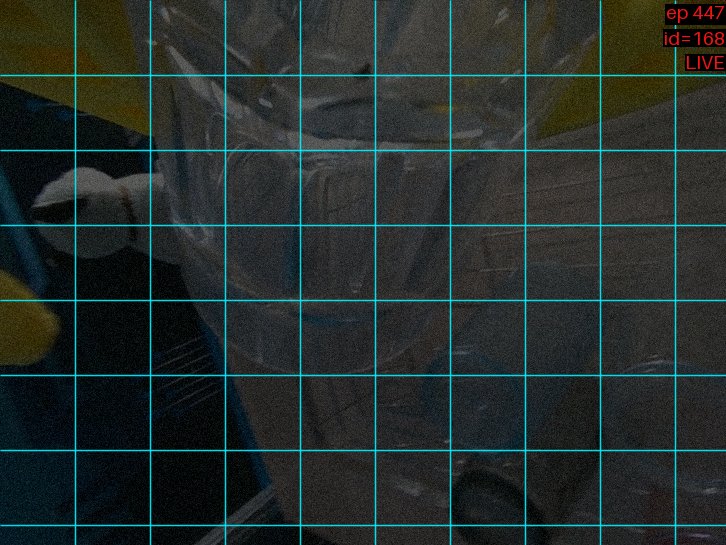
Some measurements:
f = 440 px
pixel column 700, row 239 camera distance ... 287mm
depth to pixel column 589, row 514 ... 405mm
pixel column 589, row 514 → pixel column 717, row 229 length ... 282mm
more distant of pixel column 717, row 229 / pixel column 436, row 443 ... pixel column 436, row 443
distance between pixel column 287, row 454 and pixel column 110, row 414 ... 298mm
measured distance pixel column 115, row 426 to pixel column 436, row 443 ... 539mm
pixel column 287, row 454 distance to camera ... 756mm
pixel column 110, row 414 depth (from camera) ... 718mm
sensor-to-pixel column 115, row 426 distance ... 720mm
